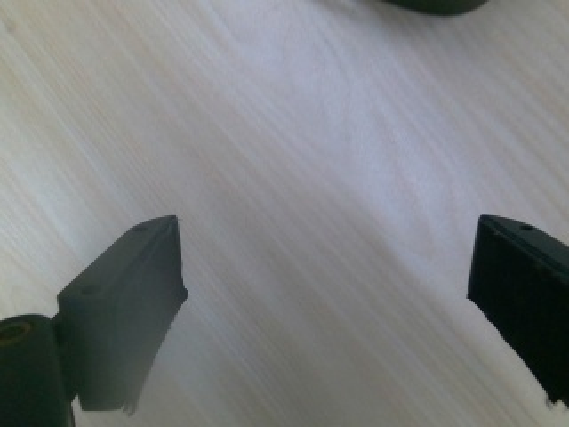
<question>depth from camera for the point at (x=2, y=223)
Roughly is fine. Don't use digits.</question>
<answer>nineteen centimetres</answer>
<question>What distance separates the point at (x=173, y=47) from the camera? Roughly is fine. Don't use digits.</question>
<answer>eighteen centimetres</answer>
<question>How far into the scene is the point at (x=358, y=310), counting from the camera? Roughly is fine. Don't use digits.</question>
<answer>eighteen centimetres</answer>
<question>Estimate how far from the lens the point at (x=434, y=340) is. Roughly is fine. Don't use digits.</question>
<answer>seventeen centimetres</answer>
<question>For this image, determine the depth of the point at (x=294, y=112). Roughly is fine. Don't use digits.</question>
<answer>seventeen centimetres</answer>
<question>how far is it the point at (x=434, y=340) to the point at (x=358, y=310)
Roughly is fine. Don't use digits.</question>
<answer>four centimetres</answer>
